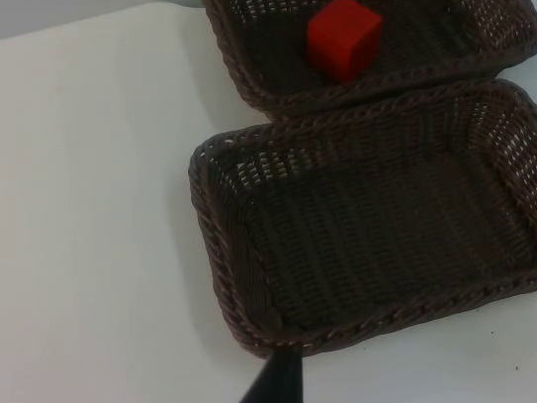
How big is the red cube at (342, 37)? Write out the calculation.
Actual size: about 6.8 cm
Edges: (322, 70), (363, 6)
Size in the image = sqrt((363 - 322)^2 + (70 - 6)^2) = 76 px
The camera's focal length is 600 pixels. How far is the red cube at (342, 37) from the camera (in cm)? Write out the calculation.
Distance from the camera = focal length * actual size / size in the image = 600 * 6.8 / 76 = 53.7 cm
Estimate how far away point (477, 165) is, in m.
0.543
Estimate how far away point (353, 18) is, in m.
0.552
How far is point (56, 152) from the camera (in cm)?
54.6
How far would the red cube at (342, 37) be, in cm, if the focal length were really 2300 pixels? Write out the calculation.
Distance from the camera = focal length * actual size / size in the image = 2300 * 6.8 / 76 = 205.8 cm
